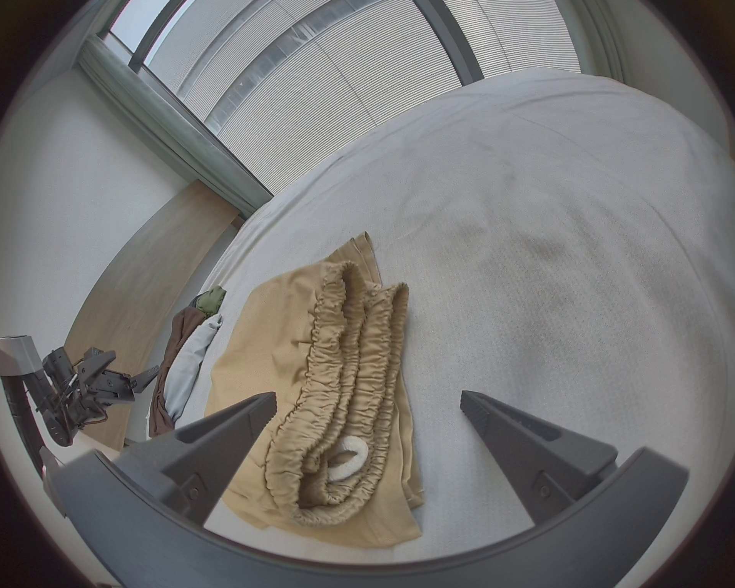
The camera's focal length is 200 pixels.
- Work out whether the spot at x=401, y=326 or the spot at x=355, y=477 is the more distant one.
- The spot at x=401, y=326
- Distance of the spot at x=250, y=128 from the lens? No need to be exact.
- 842 millimeters
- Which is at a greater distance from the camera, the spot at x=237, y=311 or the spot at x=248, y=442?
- The spot at x=237, y=311
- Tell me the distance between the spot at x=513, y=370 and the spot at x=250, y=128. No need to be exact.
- 1458 millimeters
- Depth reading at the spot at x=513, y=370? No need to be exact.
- 83 millimeters
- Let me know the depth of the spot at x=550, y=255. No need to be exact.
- 96 millimeters
